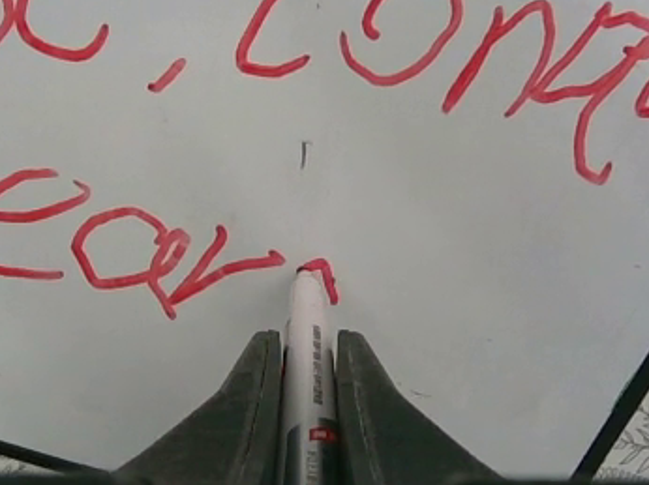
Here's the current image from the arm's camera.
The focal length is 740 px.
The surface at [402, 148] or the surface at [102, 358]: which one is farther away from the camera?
The surface at [102, 358].
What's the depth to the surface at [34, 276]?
7.9 inches.
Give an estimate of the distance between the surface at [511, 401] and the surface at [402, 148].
3.1 inches.
